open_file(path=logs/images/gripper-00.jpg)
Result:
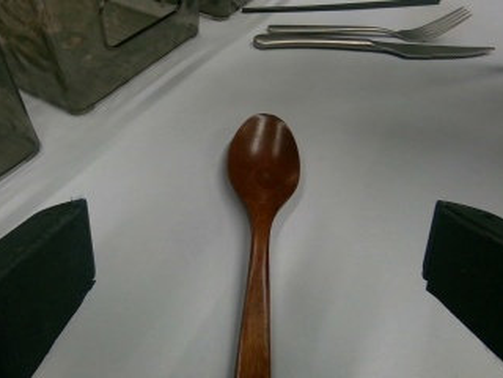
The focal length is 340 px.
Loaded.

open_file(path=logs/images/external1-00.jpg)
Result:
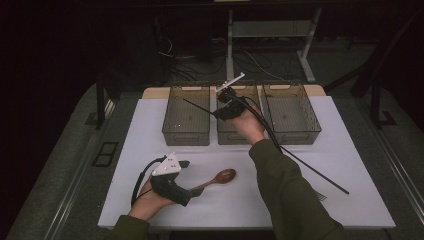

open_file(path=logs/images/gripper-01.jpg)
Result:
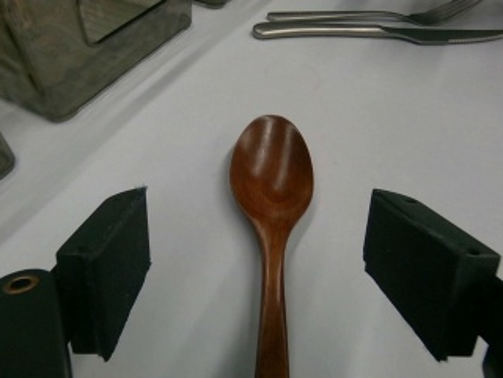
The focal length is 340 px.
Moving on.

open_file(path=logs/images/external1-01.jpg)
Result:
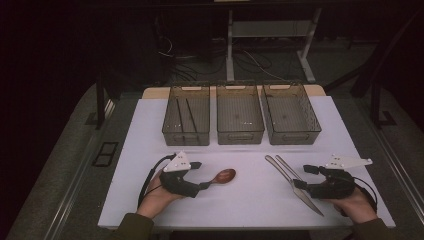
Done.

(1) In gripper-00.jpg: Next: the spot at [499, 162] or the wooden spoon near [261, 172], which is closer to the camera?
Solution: the wooden spoon near [261, 172]
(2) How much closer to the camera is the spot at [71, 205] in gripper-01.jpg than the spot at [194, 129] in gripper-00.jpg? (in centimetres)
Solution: 6.4 cm
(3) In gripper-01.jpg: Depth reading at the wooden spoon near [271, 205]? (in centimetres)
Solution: about 15.3 cm
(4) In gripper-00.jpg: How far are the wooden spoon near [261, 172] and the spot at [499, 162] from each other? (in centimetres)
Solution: about 16.9 cm
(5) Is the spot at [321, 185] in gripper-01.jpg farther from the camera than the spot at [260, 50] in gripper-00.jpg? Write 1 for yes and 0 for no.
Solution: 0
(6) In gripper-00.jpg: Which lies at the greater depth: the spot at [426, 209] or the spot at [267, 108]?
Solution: the spot at [267, 108]
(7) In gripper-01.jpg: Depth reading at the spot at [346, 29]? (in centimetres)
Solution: about 28.7 cm
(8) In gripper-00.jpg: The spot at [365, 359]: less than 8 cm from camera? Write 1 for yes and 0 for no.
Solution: 0
